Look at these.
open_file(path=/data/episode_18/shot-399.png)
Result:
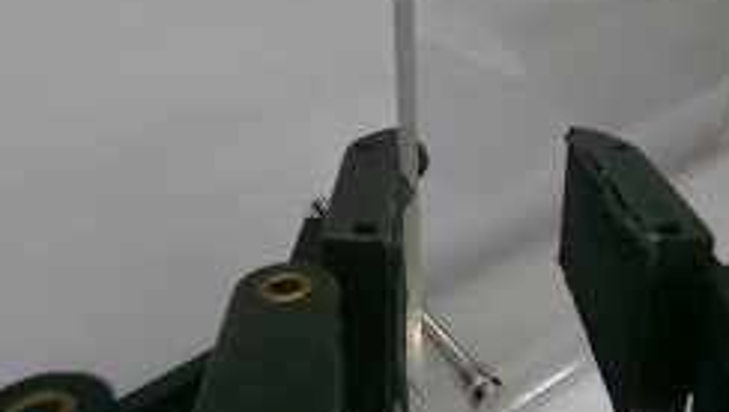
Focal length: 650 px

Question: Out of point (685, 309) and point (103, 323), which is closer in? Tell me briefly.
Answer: Looking at point (685, 309) and point (103, 323), the camera sits closer to point (685, 309).

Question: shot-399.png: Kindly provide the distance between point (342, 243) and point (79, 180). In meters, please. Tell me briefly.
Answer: Taking depth into account, point (342, 243) and point (79, 180) are 0.116 meters apart.

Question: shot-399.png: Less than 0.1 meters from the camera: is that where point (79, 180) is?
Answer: No.

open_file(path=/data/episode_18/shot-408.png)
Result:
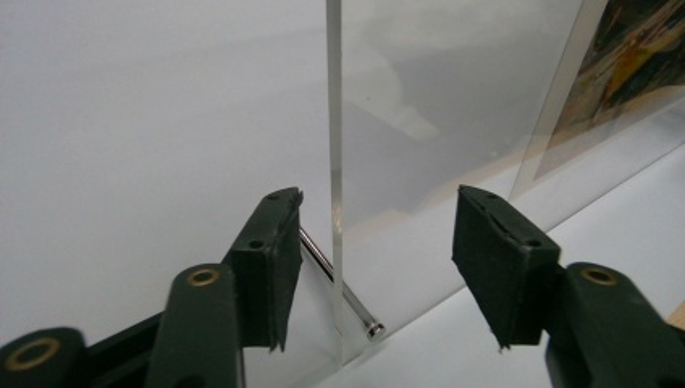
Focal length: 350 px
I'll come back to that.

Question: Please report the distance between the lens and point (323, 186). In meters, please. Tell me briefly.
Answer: From the viewpoint of this photo, point (323, 186) is 0.191 meters away.

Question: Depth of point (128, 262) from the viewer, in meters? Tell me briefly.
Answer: Seen from the camera, point (128, 262) lies at a depth of 0.150 meters.

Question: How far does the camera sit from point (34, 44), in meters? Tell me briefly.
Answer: Point (34, 44) appears at a camera distance of 0.234 meters.

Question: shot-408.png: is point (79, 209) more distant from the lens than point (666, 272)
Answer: No.

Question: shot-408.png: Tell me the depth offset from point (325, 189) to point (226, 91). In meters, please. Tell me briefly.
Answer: The additional distance from the camera to point (226, 91), beyond point (325, 189), is 0.040 meters.

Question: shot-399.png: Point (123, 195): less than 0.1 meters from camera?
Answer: No.

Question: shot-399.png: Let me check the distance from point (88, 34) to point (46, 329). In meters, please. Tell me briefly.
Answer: Point (88, 34) and point (46, 329) are 0.094 meters apart.

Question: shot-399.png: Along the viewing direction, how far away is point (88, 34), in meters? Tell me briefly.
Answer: In camera coordinates, point (88, 34) has a depth of 0.199 meters.

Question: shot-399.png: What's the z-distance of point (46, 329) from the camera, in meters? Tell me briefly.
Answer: From where the picture was taken, point (46, 329) is about 0.150 meters away.

